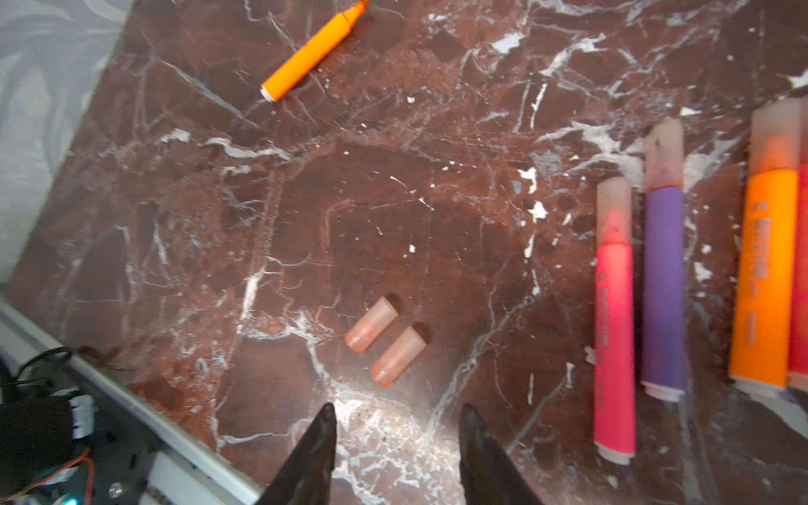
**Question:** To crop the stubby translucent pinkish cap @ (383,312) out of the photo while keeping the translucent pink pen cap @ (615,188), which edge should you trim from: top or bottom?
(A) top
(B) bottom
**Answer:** B

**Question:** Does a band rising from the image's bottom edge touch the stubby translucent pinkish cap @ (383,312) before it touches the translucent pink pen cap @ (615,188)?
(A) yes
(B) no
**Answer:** A

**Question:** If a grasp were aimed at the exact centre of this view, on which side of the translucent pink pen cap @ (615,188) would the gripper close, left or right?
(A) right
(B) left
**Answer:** B

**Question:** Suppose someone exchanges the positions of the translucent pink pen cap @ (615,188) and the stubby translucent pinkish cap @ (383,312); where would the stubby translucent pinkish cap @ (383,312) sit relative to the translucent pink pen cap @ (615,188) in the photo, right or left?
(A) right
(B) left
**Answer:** A

